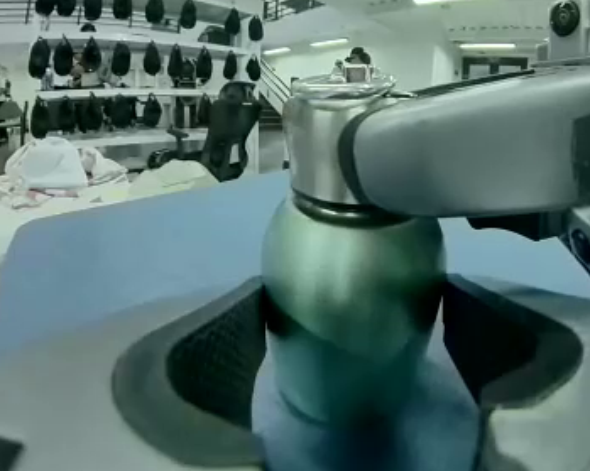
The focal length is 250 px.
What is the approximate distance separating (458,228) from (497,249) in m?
0.053

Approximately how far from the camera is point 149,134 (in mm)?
1862

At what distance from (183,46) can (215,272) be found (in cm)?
229.9

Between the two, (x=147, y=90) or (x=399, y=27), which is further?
(x=399, y=27)

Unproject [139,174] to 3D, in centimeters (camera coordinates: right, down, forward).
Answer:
(-136.3, -44.9, 209.1)

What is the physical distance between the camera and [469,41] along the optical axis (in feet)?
9.943

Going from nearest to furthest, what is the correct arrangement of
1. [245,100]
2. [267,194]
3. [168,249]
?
[168,249], [267,194], [245,100]

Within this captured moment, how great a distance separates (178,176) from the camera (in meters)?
1.854

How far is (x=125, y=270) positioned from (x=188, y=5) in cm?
235.0

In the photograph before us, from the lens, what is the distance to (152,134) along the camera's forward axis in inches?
73.76

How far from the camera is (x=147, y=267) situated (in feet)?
0.748

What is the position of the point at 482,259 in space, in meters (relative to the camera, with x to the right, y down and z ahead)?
(0.171, 0.032, 0.205)

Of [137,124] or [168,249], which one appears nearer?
[168,249]

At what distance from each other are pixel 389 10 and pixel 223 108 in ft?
12.093

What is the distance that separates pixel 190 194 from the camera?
1.255ft

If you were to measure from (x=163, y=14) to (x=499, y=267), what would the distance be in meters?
2.439

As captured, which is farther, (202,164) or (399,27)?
(399,27)

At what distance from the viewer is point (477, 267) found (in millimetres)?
195

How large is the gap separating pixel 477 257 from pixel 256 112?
1994mm

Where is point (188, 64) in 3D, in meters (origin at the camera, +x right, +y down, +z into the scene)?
(-1.021, -1.421, 1.897)

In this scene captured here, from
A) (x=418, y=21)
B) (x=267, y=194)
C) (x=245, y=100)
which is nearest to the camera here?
(x=267, y=194)

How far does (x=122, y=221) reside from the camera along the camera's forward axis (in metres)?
0.300

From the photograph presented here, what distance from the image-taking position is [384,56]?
3763 mm
